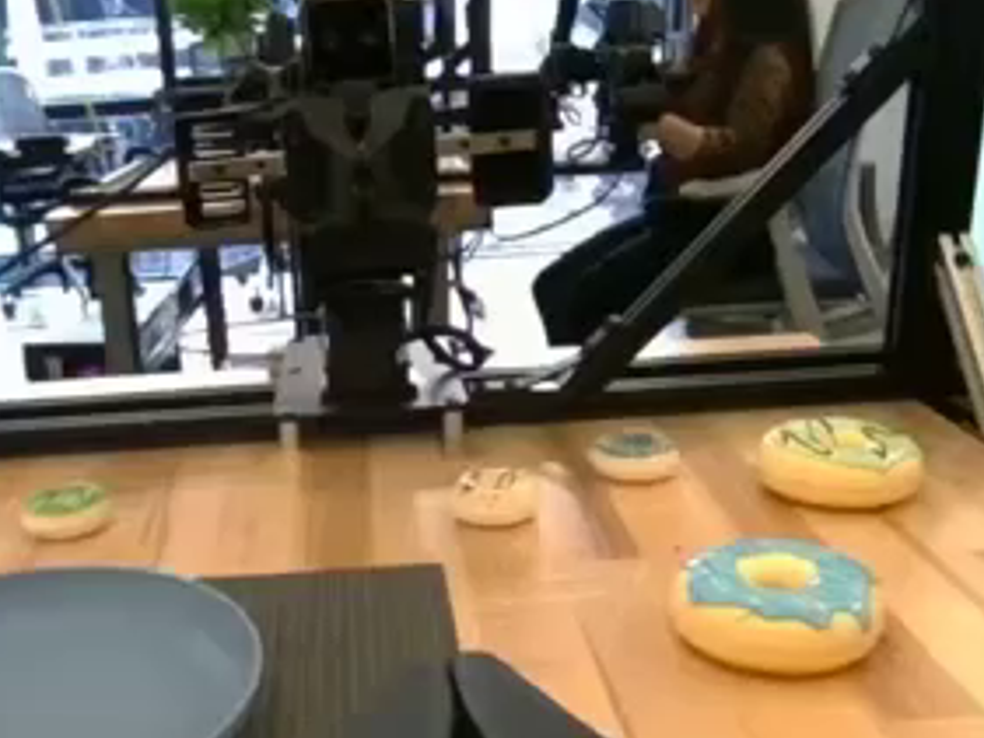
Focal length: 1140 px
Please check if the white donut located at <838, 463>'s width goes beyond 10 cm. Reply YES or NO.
NO
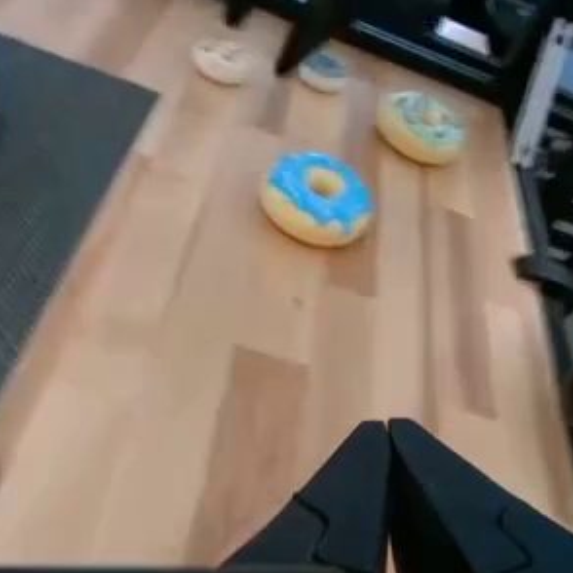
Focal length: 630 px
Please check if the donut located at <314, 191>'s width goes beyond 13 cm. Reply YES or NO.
NO
